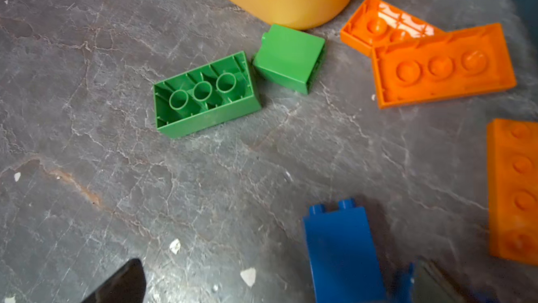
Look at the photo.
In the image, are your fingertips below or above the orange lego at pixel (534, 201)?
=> below
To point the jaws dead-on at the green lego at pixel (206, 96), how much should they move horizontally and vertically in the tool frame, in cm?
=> 4.2 centimeters to the left; 2.0 centimeters up
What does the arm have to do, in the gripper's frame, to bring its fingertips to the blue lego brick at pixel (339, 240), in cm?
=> 3.3 centimeters to the right; 2.1 centimeters down; 3.2 centimeters forward
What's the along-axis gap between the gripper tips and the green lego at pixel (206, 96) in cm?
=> 10.6 centimeters
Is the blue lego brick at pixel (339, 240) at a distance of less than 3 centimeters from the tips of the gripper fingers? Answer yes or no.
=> no
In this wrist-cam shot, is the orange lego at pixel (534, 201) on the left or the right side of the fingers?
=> right
